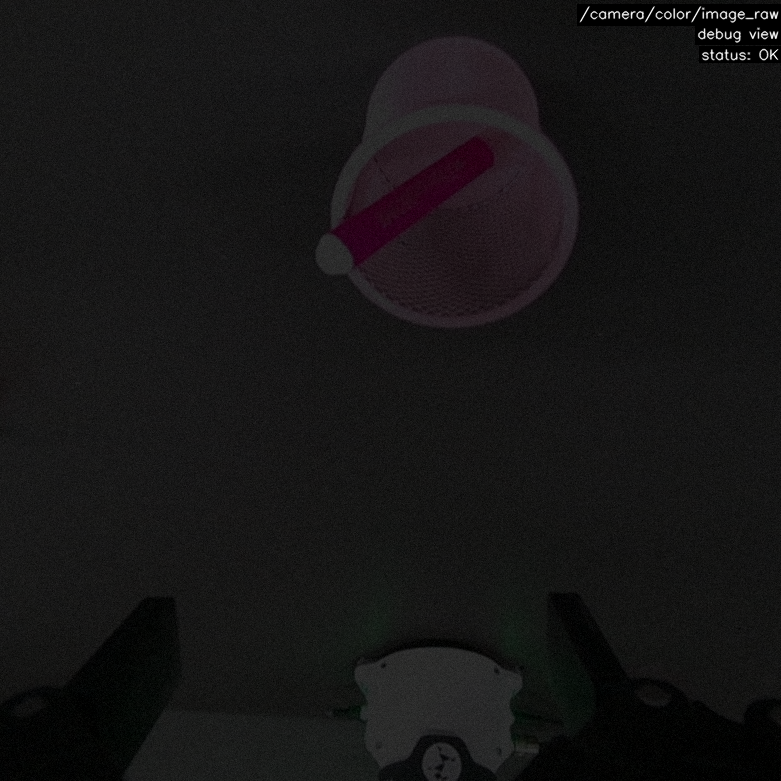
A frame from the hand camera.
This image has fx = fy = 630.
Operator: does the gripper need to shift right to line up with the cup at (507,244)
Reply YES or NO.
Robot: YES
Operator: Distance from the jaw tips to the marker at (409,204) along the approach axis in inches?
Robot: Looking down the gripper's axis, the fingertips are behind the marker at (409,204) by 3.3 in.
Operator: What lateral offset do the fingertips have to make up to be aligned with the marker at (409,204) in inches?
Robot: Centering the tool tip on the marker at (409,204) calls for a sideways translation of 0.5 in right.
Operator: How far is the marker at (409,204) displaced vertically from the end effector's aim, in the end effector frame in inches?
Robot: Looking through the wrist camera, the vertical separation between the gripper's forward line and the marker at (409,204) is 5.0 in up.
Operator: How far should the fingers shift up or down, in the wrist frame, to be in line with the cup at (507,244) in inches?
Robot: From the hand camera's perspective, the cup at (507,244) is offset from the gripper centerline by 4.7 in up.
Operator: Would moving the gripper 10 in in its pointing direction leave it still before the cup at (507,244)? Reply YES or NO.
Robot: NO
